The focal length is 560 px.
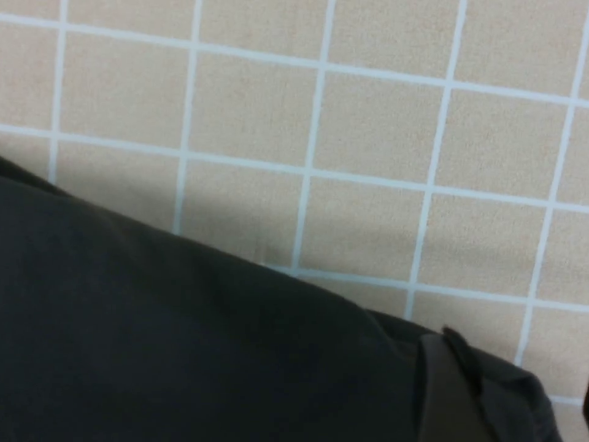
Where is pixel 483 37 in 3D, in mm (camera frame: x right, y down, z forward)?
(70, -68, 206)

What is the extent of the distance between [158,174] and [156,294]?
46mm

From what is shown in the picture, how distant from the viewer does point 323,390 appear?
0.21 m

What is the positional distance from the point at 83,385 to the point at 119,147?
0.291 feet

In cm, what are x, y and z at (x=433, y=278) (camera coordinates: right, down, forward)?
(5.6, 2.3, 22.0)

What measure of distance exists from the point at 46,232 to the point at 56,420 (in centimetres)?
6.9

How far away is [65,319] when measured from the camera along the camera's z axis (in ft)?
0.68

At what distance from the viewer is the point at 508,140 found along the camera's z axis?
0.691 feet

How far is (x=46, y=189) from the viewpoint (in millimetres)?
216

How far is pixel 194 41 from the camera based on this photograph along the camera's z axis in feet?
0.69

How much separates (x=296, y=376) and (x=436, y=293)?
65 mm

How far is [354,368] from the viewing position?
21.0 cm

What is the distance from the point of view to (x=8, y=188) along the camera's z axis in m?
0.21

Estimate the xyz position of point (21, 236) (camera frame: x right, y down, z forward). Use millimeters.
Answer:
(-99, 6, 208)

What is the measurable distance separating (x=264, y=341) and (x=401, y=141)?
9.2 cm

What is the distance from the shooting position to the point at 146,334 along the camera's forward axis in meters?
0.21

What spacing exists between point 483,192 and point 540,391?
82 millimetres

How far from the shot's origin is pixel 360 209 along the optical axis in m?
0.22
